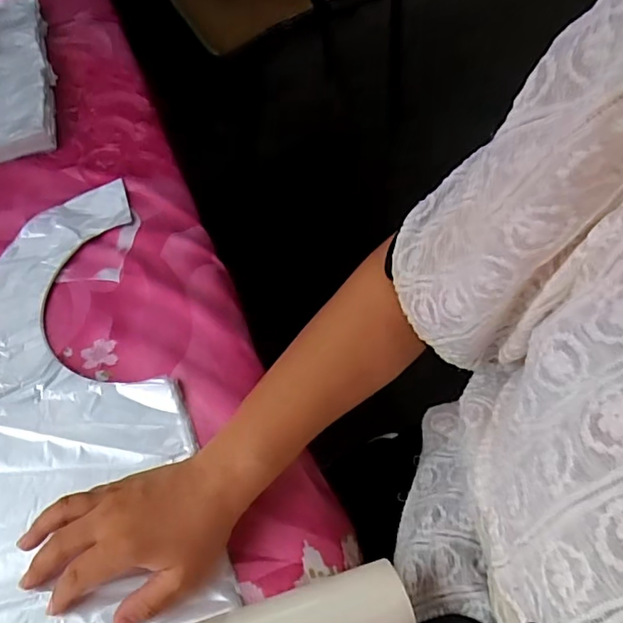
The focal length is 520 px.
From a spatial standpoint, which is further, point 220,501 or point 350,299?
point 350,299

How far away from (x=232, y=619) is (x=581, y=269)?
0.823 feet

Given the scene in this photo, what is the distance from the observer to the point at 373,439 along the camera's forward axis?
1.675ft

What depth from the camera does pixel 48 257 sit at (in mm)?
476

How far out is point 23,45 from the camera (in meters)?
0.657

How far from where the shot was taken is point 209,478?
321mm

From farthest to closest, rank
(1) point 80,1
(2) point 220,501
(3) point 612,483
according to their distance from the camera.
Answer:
(1) point 80,1
(2) point 220,501
(3) point 612,483

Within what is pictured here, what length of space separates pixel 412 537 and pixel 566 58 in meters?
0.287

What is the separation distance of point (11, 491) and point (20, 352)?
0.125 metres

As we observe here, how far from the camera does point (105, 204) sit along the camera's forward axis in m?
0.515

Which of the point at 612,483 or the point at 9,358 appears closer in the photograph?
the point at 612,483

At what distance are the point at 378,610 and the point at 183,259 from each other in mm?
329

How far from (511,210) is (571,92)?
0.045 metres

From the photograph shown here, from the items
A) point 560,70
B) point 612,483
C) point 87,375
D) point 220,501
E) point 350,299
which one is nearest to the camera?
point 612,483

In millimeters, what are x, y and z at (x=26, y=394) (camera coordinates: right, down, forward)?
(-236, 69, 390)

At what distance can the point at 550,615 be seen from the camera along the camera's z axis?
0.719 ft

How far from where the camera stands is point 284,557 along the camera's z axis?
13.39 inches

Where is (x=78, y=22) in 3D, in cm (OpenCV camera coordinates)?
(-35.2, -42.6, 74.6)

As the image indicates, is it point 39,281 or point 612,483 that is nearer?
point 612,483

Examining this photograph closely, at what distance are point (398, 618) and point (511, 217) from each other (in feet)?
0.725

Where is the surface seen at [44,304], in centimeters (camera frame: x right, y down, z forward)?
(-25.3, -0.6, 45.3)

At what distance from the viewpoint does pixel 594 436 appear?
8.06 inches

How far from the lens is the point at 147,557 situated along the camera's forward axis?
0.967ft
